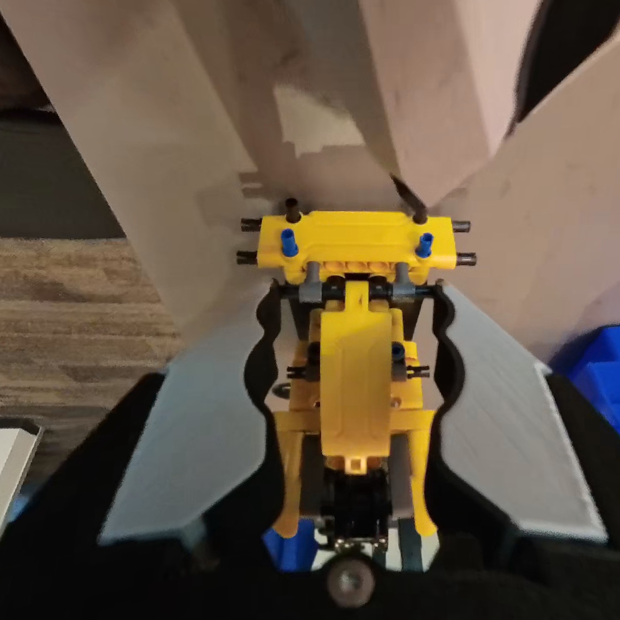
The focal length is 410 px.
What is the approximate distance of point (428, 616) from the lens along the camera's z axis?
0.046m

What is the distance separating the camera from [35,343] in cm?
185.5

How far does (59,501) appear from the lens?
71 millimetres

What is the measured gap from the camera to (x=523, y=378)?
0.279 ft

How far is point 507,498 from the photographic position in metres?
0.062

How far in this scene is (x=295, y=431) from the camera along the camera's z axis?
14.7 cm

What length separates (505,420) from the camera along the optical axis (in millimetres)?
76

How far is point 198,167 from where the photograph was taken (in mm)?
159

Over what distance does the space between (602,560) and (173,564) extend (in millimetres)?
61

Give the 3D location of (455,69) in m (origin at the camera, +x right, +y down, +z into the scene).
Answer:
(0.013, -0.021, 0.036)

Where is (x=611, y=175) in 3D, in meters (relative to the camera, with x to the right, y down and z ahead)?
(0.116, -0.051, 0.145)

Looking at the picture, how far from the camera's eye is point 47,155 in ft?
0.844

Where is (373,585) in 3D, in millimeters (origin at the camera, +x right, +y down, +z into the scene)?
(8, 35, 50)
